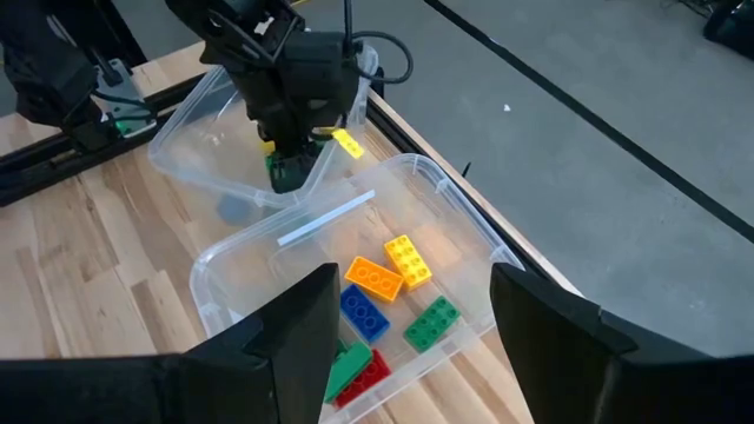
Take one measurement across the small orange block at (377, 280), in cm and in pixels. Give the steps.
Physical size ≈ 6.6 cm
Edge pixels: (350, 267), (399, 291)
Size in the image = √((399 - 350)² + (291 - 267)²) = 55 px
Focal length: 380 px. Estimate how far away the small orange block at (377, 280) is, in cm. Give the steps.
Distance from the camera = focal length × physical size / size in the image = 380 × 6.6 / 55 = 45.6 cm
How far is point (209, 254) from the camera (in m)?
0.344
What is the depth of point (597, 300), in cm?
136.6
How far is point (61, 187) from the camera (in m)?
0.547
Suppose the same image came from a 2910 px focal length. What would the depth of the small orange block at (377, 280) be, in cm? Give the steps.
Distance from the camera = focal length × physical size / size in the image = 2910 × 6.6 / 55 = 349.2 cm
